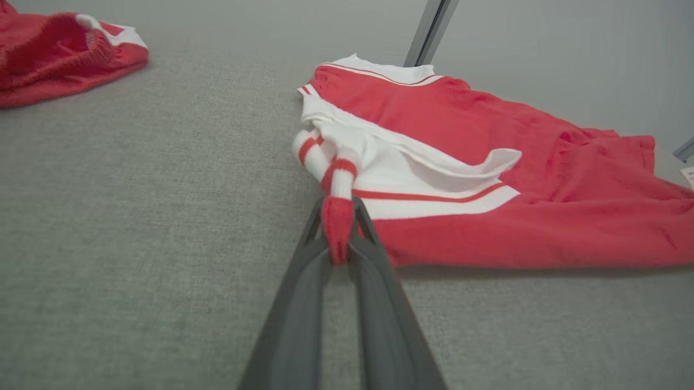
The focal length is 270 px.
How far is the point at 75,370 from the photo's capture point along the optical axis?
8.9cm

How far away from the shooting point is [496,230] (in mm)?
148

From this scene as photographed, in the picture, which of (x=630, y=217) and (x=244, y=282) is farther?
(x=630, y=217)

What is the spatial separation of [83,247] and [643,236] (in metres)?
0.328

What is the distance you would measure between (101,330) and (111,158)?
0.320 ft

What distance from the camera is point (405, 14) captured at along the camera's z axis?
0.574 metres

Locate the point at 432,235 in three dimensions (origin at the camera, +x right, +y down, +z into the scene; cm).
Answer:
(4.6, 2.5, 14.1)

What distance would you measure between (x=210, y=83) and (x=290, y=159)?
11.9cm

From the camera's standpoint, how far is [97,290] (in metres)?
0.106

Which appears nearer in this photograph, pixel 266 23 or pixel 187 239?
pixel 187 239

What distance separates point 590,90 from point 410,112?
820 millimetres

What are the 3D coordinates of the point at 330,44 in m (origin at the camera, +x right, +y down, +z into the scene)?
(-0.038, -0.334, 0.611)

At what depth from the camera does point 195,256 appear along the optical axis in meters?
0.123

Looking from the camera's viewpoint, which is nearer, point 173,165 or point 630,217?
point 173,165

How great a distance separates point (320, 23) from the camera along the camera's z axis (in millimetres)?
578

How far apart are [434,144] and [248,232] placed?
15.8cm

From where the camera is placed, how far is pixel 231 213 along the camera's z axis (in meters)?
0.141

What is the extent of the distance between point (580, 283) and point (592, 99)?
86.9 cm

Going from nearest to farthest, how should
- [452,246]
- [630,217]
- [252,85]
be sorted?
[452,246] → [630,217] → [252,85]

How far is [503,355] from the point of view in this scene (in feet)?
0.412

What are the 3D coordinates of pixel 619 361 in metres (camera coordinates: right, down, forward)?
(0.152, 0.097, 0.137)

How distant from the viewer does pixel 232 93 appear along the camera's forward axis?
22.1 cm

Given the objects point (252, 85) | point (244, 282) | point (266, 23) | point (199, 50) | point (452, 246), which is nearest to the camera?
point (244, 282)
